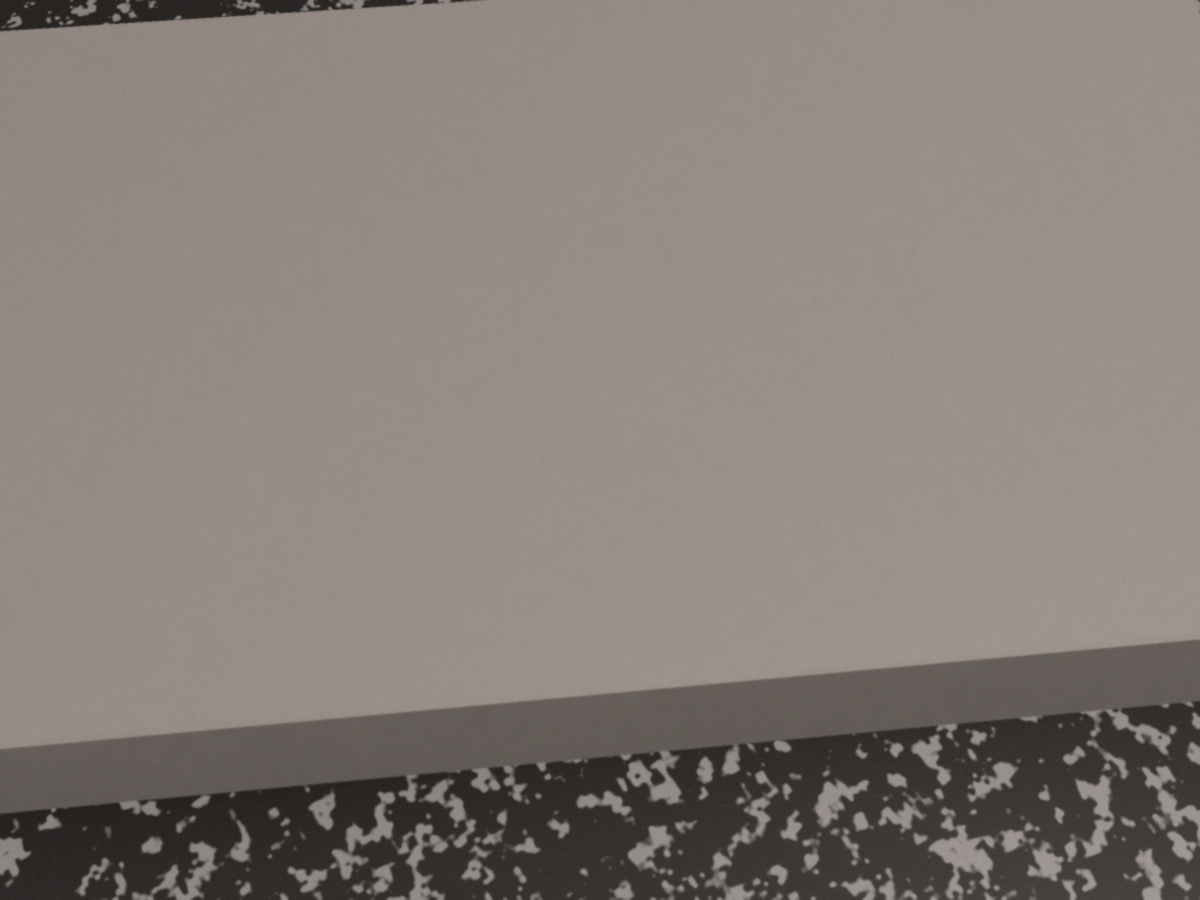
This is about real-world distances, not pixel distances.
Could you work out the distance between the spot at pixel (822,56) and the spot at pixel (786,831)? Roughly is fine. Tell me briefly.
Somewhere around 6 in.

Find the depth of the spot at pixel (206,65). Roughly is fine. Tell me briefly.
Somewhere near 11 in.

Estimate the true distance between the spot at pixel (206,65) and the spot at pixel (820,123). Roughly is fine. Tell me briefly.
About 5 in.

